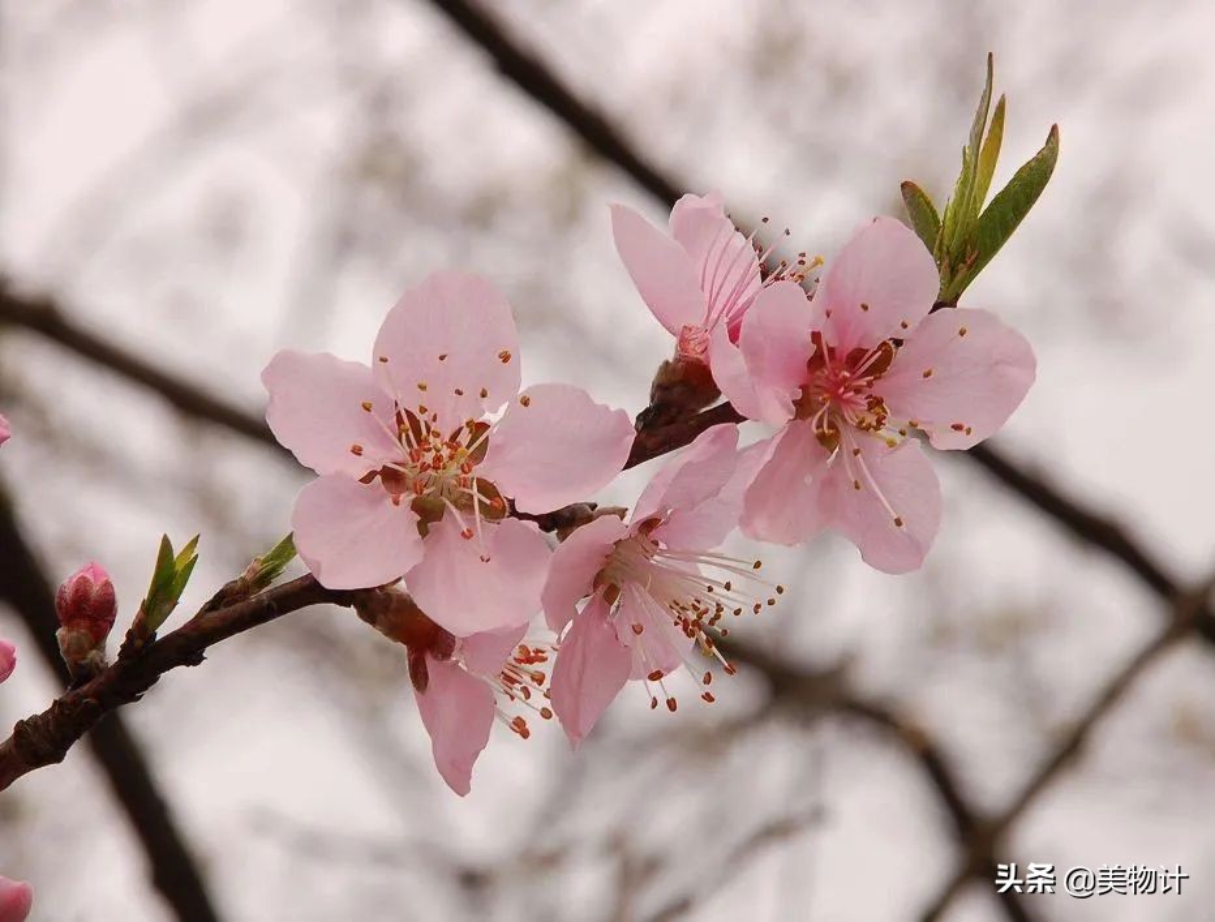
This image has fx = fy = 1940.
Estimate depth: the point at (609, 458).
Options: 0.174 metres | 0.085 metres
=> 0.174 metres
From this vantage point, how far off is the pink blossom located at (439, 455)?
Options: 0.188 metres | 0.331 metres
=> 0.188 metres
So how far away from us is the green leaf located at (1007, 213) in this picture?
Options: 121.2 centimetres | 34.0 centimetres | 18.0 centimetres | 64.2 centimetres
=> 18.0 centimetres
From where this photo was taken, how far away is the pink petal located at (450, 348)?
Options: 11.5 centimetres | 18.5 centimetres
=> 18.5 centimetres
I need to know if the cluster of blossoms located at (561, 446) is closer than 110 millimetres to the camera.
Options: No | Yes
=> No
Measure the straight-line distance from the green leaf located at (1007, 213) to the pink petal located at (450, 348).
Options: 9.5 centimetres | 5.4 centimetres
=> 5.4 centimetres
